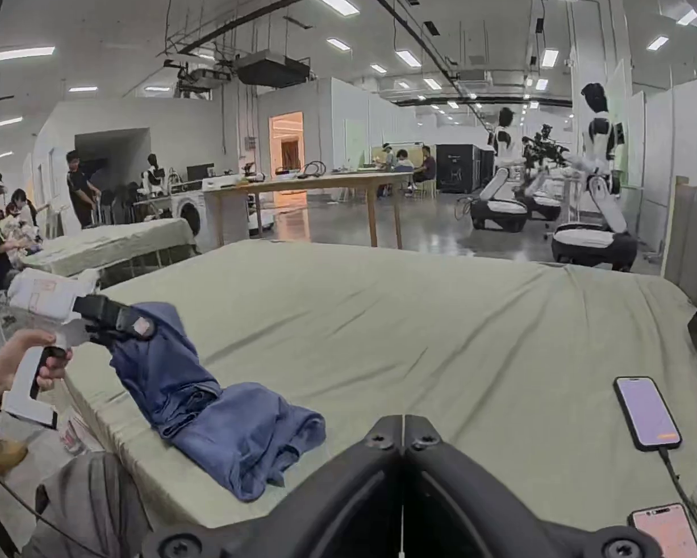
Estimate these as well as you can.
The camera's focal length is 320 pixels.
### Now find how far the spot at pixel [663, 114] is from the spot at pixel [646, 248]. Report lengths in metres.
1.51m

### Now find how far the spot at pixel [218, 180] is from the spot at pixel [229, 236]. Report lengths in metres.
0.57m

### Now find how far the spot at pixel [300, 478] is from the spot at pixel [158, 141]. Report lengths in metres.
8.20m

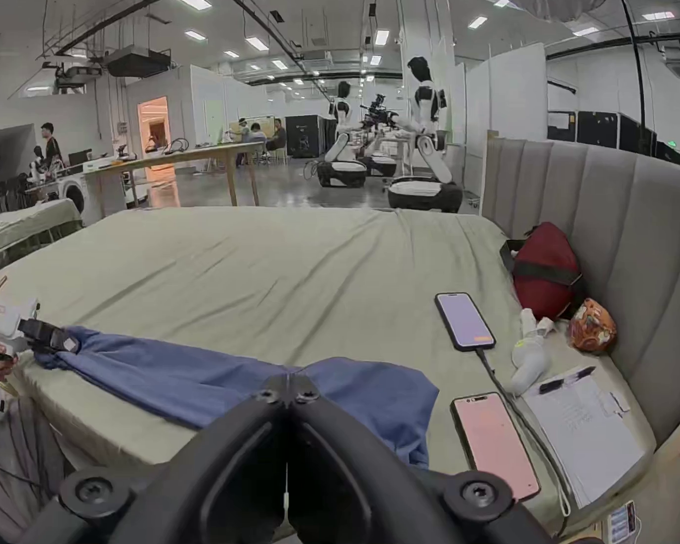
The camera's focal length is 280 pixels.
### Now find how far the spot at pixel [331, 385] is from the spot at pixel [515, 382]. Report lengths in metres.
0.28m

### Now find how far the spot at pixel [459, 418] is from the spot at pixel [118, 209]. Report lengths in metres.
3.50m

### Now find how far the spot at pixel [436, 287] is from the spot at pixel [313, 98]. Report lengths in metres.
8.80m

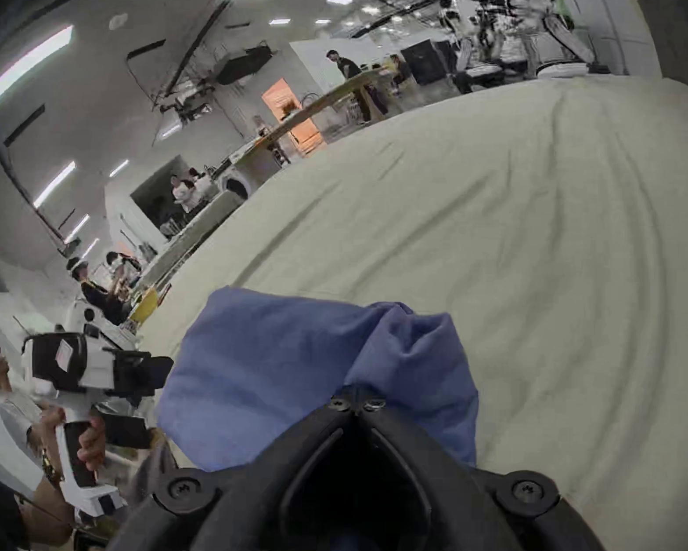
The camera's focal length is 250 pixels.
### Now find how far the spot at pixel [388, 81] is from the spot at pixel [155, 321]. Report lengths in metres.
6.64m

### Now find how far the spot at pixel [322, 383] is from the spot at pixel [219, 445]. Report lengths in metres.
0.07m

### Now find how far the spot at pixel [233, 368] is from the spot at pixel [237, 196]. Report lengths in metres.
2.34m

